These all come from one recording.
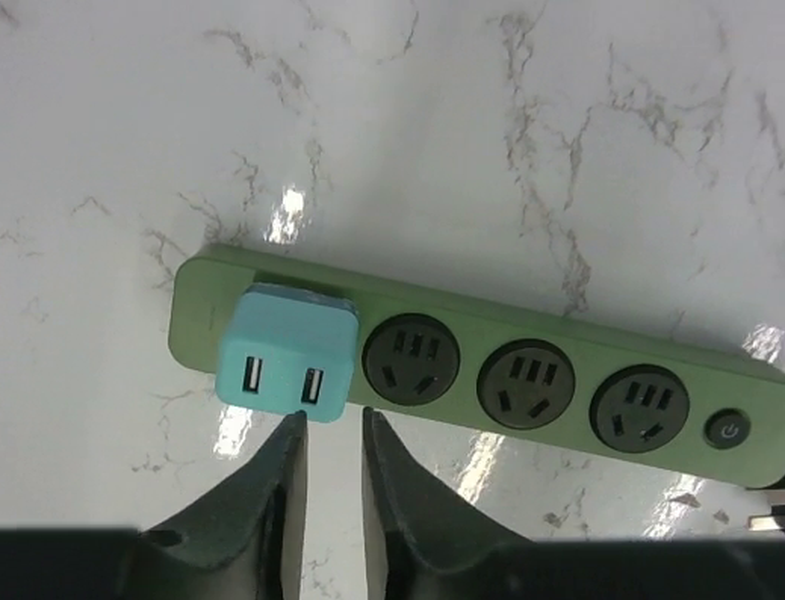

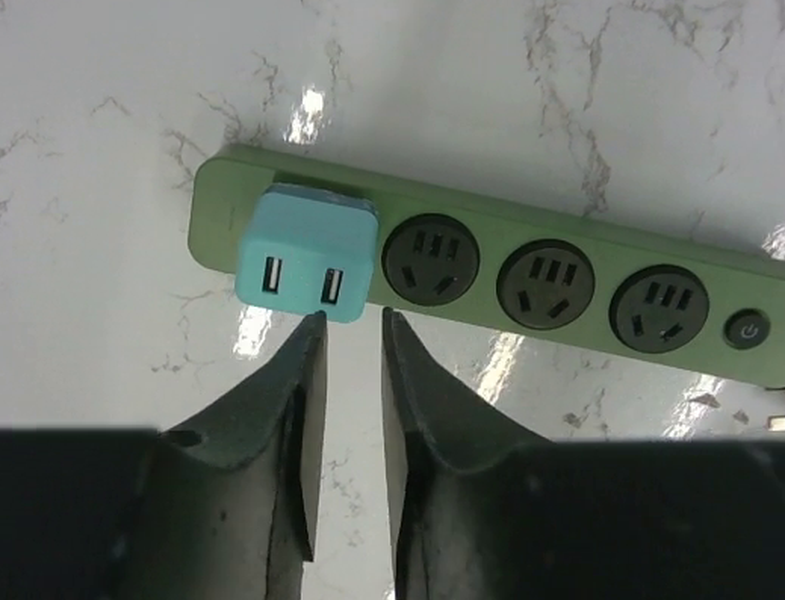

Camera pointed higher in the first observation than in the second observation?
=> Yes.
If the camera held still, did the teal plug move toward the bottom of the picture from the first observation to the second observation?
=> No.
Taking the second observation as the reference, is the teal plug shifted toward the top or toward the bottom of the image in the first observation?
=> Toward the bottom.
